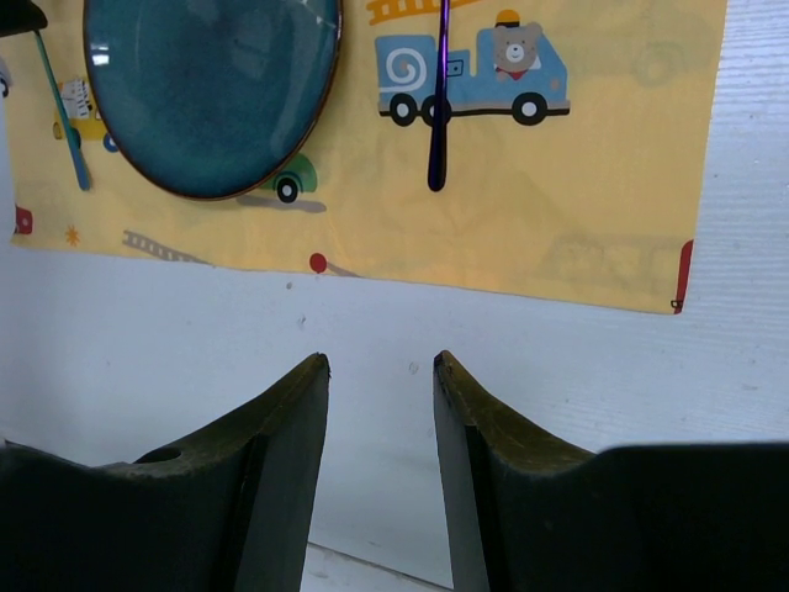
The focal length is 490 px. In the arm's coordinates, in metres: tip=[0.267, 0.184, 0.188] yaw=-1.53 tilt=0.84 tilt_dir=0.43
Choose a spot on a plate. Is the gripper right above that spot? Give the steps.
Plate: pixel (212, 86)
Going straight down, the gripper lands at: (494, 302)
Offset right in the image ≈ -0.195 m
Offset up in the image ≈ 0.147 m
Image right, in the arm's axes = (cos(yaw), sin(yaw)) = (cos(-1.53), sin(-1.53)) = (0.041, -0.999)
Image up, in the arm's axes = (-sin(yaw), cos(yaw)) = (0.999, 0.041)
Move = offset right × image right + offset up × image up = -0.195 × (0.041, -0.999) + 0.147 × (0.999, 0.041) = (0.139, 0.201) m
Target = tip + move = (0.267, 0.184) + (0.139, 0.201) = (0.406, 0.385) m
Distance to move = √(0.139² + 0.201²) = 0.244 m
Lined up (within 0.02 m)? 0.244 ≥ 0.02, so no
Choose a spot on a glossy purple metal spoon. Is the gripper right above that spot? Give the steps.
Glossy purple metal spoon: pixel (437, 167)
Going straight down, the gripper lands at: (494, 302)
Offset right in the image ≈ -0.034 m
Offset up in the image ≈ 0.081 m
Image right, in the arm's axes = (cos(yaw), sin(yaw)) = (cos(-1.53), sin(-1.53)) = (0.041, -0.999)
Image up, in the arm's axes = (-sin(yaw), cos(yaw)) = (0.999, 0.041)
Move = offset right × image right + offset up × image up = -0.034 × (0.041, -0.999) + 0.081 × (0.999, 0.041) = (0.080, 0.037) m
Target = tip + move = (0.267, 0.184) + (0.080, 0.037) = (0.347, 0.221) m
Distance to move = √(0.080² + 0.037²) = 0.088 m
Lined up (within 0.02 m)? 0.088 ≥ 0.02, so no
